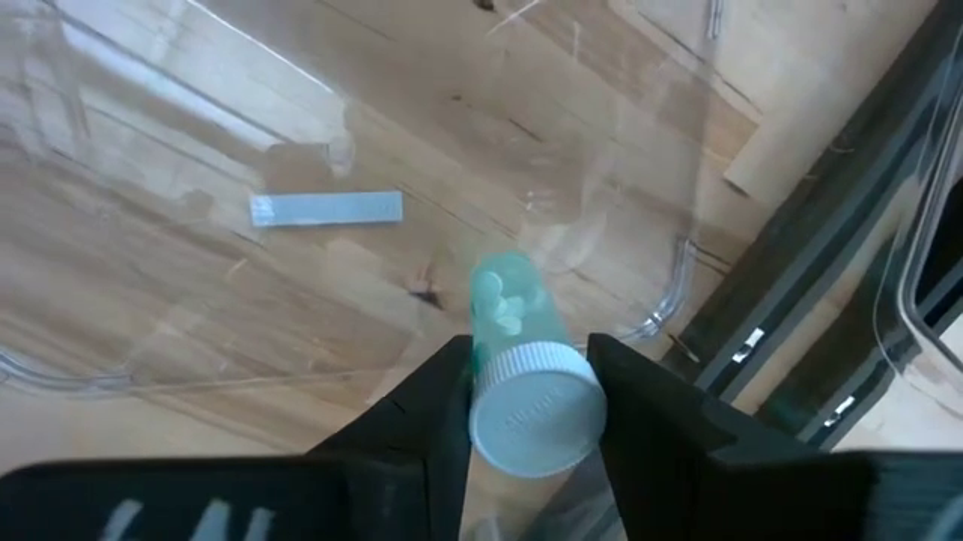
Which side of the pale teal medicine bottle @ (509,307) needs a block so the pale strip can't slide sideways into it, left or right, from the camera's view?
Left
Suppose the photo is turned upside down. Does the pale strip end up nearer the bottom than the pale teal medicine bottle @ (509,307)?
Yes
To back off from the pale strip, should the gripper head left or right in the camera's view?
Right
